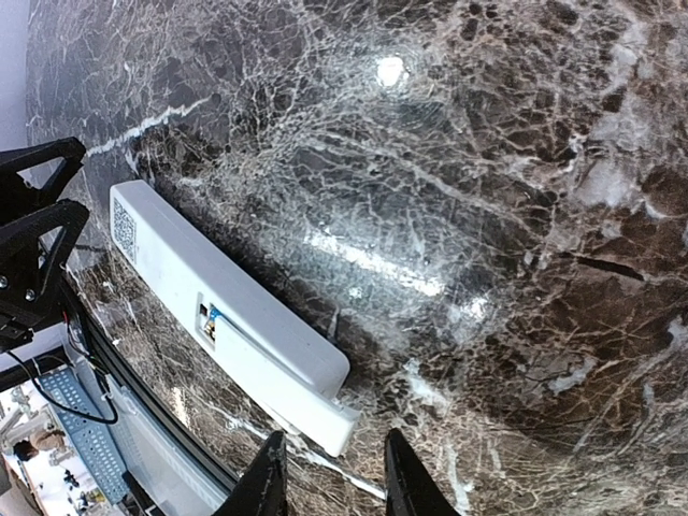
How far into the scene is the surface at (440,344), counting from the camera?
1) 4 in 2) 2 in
1
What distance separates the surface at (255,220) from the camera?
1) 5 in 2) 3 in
1
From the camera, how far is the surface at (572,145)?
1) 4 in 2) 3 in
2
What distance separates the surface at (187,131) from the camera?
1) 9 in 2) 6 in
2
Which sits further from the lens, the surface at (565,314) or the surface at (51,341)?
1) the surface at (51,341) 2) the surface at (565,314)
1
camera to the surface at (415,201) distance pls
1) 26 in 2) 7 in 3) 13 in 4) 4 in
4
